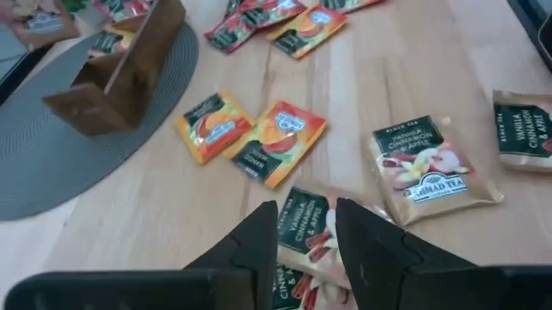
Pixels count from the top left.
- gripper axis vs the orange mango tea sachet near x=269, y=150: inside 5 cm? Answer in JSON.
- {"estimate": true}
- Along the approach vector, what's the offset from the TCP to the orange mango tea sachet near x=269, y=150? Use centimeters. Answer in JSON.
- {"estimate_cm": 12.8}
